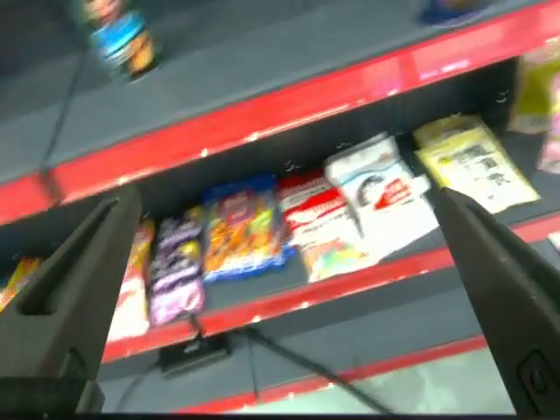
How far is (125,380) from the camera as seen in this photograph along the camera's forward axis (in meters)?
1.052

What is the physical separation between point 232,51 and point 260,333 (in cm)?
80.2

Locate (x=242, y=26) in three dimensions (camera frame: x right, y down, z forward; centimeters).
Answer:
(-4.9, -23.8, 49.7)

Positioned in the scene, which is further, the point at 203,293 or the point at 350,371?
the point at 350,371

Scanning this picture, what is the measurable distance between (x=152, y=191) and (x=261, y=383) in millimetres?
561

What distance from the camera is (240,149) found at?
806 mm

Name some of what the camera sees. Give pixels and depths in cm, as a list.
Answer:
- snack packets (238, 228): 77.0 cm

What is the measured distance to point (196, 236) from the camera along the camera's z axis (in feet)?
2.652

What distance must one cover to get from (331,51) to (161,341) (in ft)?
1.946

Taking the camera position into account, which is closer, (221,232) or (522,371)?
(522,371)

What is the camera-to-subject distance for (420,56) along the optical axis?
1.239ft

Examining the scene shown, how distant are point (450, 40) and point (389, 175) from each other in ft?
1.275

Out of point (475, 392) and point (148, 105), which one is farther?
point (475, 392)

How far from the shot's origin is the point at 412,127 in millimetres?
852

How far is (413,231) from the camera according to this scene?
69.8cm

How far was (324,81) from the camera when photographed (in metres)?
0.383

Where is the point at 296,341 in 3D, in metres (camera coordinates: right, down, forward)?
(0.045, 0.355, 1.027)

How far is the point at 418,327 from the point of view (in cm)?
98.6
